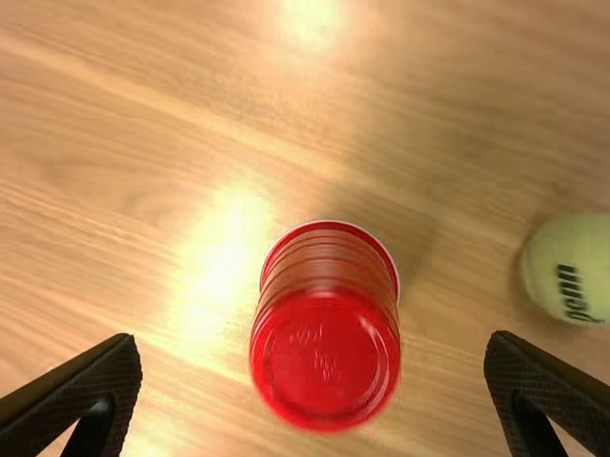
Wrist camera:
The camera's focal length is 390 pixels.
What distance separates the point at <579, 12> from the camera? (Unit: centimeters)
about 23.2 centimeters
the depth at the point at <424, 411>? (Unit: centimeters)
about 27.3 centimeters
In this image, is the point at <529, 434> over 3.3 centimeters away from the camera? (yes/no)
yes
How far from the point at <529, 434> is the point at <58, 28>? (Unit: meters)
about 0.328 meters
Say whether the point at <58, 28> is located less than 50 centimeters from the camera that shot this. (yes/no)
yes
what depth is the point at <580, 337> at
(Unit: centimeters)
about 25.8 centimeters
